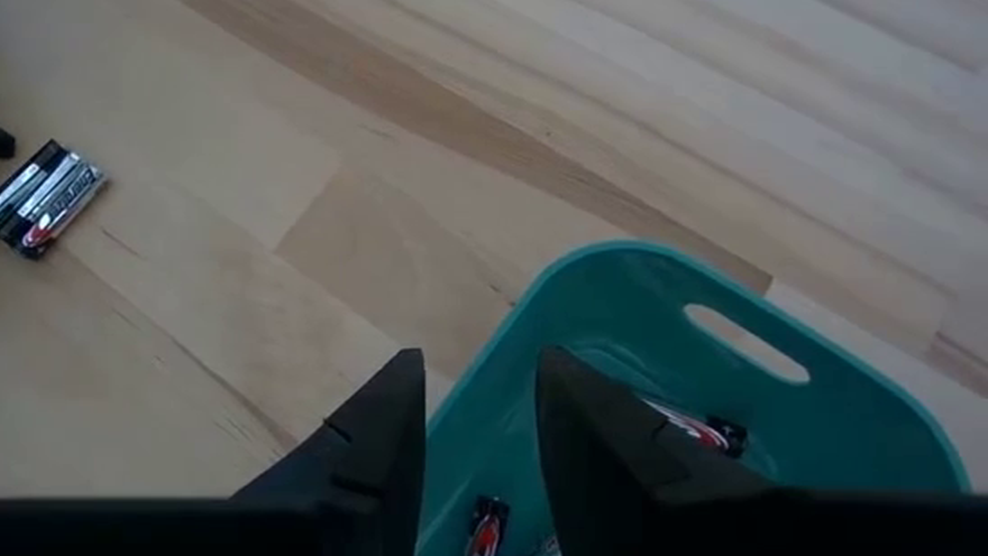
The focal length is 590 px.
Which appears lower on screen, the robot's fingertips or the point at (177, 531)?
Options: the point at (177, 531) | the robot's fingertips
the point at (177, 531)
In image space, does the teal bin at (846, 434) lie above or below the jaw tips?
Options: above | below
below
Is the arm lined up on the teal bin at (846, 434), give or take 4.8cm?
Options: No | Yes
No
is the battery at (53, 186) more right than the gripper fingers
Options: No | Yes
No
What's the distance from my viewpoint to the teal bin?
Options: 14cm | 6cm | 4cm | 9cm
14cm
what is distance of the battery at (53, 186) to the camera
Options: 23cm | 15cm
23cm
